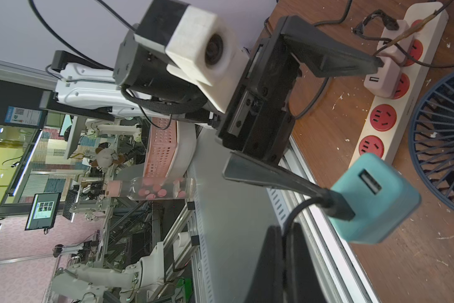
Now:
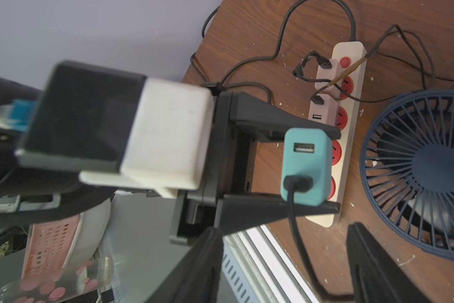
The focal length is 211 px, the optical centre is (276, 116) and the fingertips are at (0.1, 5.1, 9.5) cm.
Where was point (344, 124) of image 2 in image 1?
[404, 91]
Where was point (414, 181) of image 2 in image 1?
out of view
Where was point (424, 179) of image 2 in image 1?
out of view
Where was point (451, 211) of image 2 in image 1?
out of view
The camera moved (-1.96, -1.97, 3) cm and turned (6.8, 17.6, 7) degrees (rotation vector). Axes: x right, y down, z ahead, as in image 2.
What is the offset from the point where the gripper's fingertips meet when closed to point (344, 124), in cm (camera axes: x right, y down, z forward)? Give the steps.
Same point in image 1: (404, 91)
Lens distortion: small
Without the rotation = (404, 91) rotated by (-6.8, -17.6, -7) degrees = (325, 108)
Shift in x = 325 − 344 = -19 px
Pixels from centre = 325 − 276 = 49 px
Depth = (focal length × move right − pixels from centre × move ahead) / shift = (211 × (-1.96) − 49 × 3) / (-19) = (-413.56 − 147) / (-19) = -560.56 / (-19) = 29.5 cm
Right of the camera ≈ 9.4 cm
Down from the camera ≈ 1.0 cm
From the fingertips = (right, down, depth) − fingertips = (9.4, 1.0, 29.5) − (0.1, 5.1, 9.5) = (9.3, -4.1, 20.0) cm
Would closing now pinch that exact spot? no
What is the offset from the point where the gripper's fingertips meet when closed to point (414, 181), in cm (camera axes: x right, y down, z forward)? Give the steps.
Same point in image 1: out of view, so can't triangulate
Estimated depth ≈ 17.8 cm
Right of the camera ≈ 11.6 cm
Down from the camera ≈ 5.1 cm
From the fingertips = (right, down, depth) − fingertips = (11.6, 5.1, 17.8) − (0.1, 5.1, 9.5) = (11.5, 0.0, 8.3) cm
Would closing now pinch that exact spot? no
